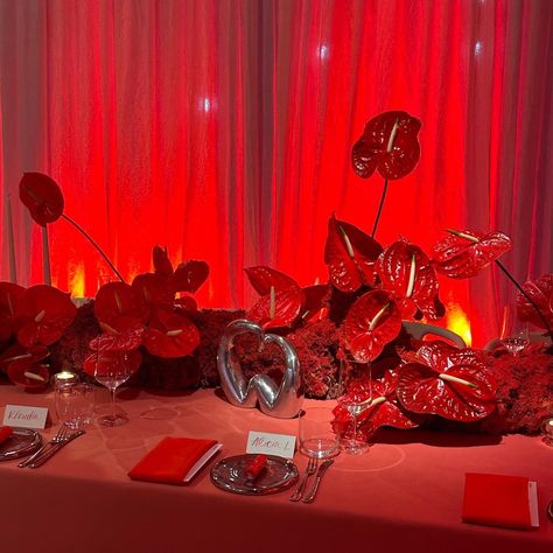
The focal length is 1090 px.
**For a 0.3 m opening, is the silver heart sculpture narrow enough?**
yes

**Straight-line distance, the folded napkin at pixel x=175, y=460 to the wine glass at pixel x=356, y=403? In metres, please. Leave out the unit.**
0.40

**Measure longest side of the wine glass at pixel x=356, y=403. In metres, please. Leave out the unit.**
0.19

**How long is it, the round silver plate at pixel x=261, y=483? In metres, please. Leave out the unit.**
0.17

